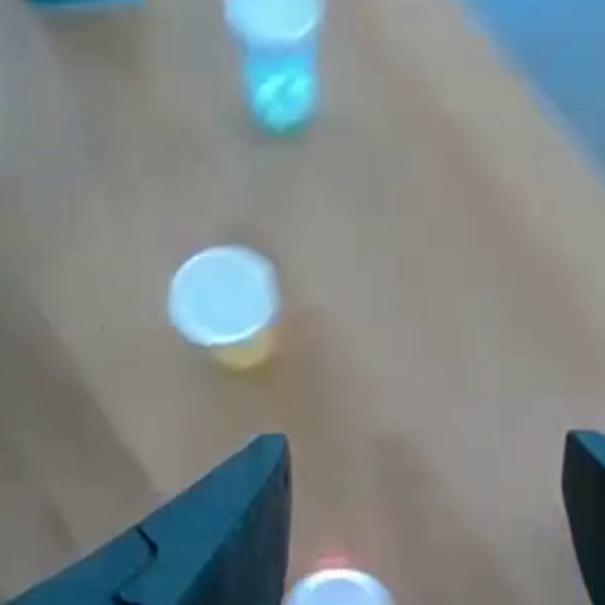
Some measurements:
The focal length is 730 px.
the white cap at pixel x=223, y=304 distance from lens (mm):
193
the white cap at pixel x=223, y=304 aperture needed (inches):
1
